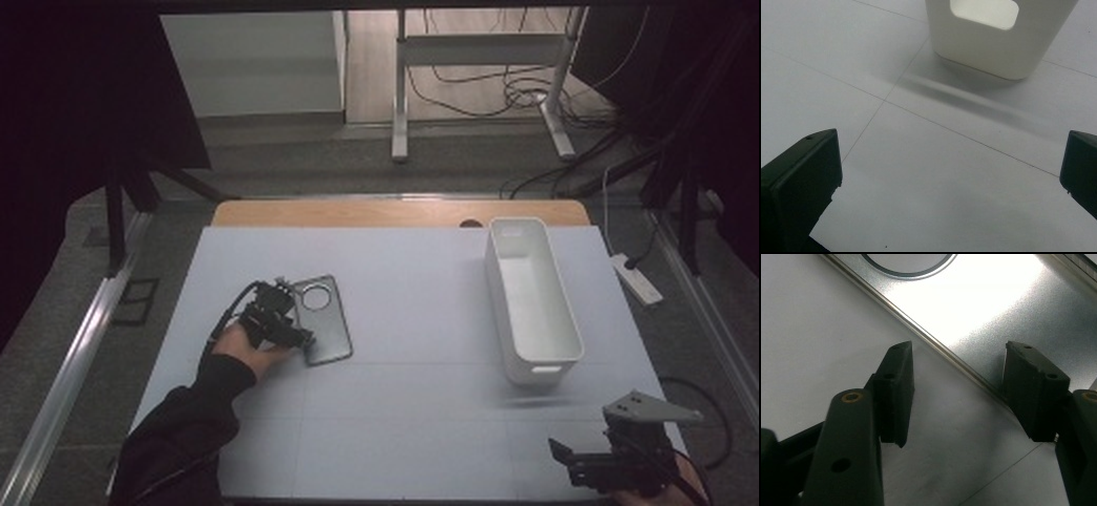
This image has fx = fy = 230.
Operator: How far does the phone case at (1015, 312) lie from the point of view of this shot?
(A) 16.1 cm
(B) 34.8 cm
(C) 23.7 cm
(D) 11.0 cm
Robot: D
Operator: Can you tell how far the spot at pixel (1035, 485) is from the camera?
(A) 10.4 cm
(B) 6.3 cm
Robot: A
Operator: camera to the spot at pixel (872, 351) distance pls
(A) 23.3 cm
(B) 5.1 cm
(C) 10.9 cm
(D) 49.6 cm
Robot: C
